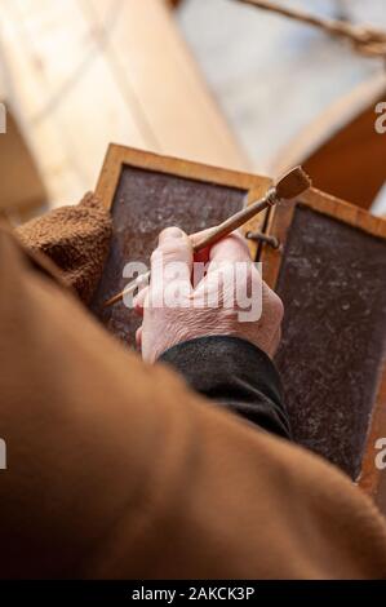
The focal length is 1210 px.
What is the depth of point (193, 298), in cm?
80.7
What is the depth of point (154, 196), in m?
0.94
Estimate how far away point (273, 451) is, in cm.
65.8
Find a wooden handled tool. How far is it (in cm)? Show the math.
Position in the image: (238, 218)
Edge pixels: (103, 306), (305, 174)
Size in the image = √((305 - 103)² + (306 - 174)²) = 241 px
Actual size ≈ 16.3 cm
Depth = focal length · actual size / size in the image = 1210 · 16.3 / 241 = 81.8 cm
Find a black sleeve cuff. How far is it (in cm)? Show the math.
Position in the image: (234, 379)
Edge pixels: (178, 344), (289, 425)
Size in the image = √((289 - 178)² + (425 - 344)²) = 137 px
Actual size ≈ 8.6 cm
Depth = focal length · actual size / size in the image = 1210 · 8.6 / 137 = 76.0 cm
